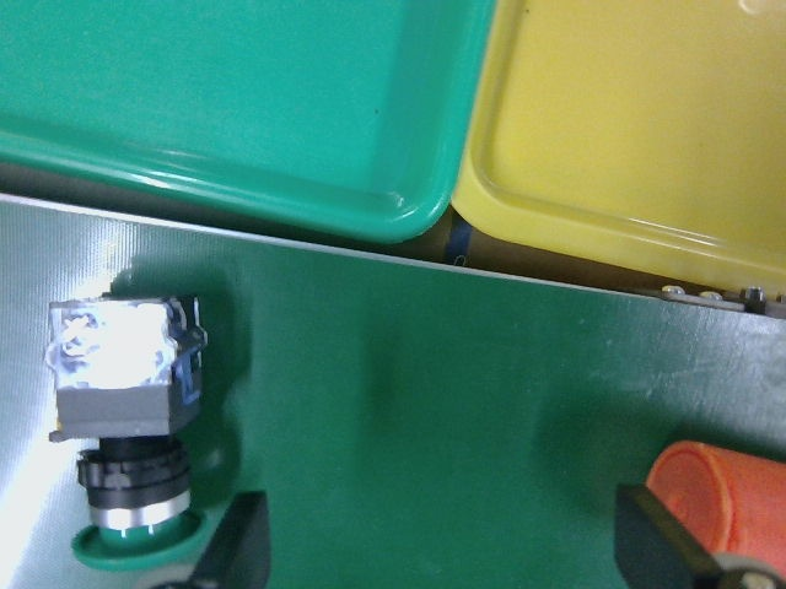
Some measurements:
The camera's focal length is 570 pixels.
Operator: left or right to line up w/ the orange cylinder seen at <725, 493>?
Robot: right
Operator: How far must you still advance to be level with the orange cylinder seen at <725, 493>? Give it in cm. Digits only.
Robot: 0.6
